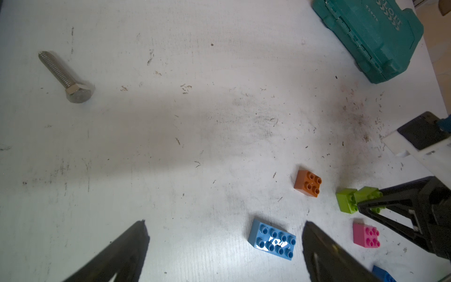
Across, is the orange brick seen at (307, 183) bigger than 2 cm?
1. Yes
2. No
1
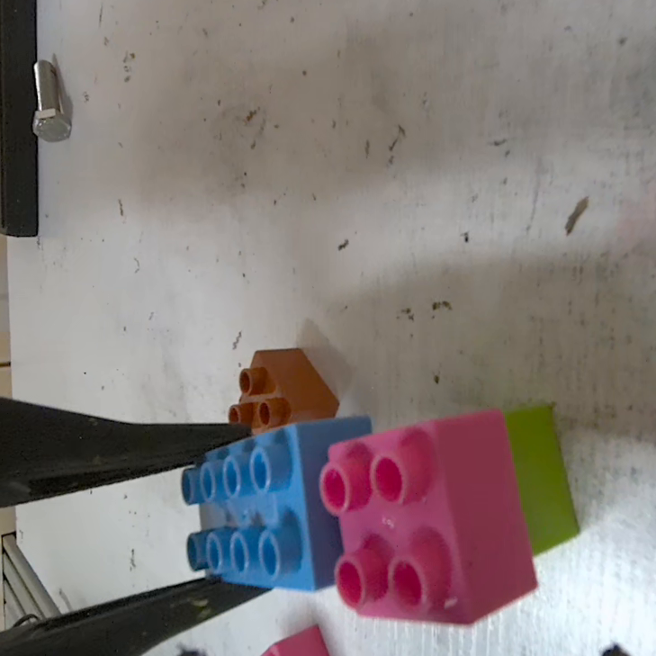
Across, is the pink brick seen at (420, 489) bigger than 5 cm?
1. No
2. Yes
1
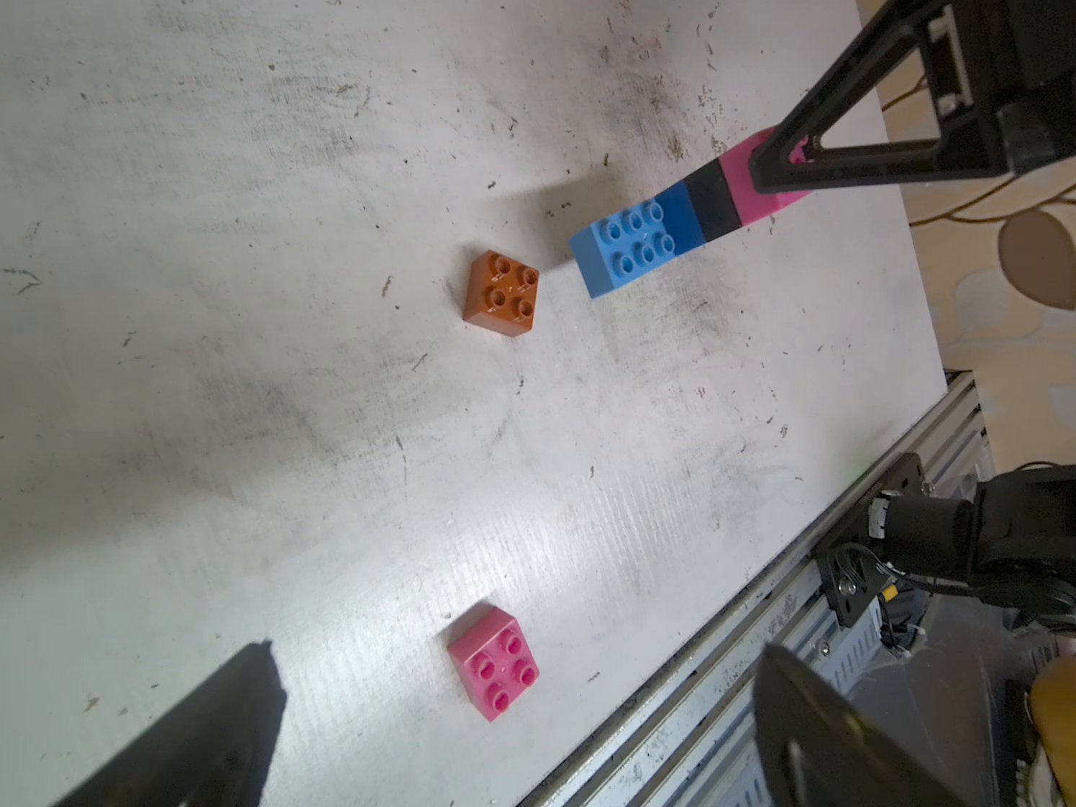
Across, is the blue brick seen at (626, 244) bigger than 6 cm?
1. Yes
2. No
2
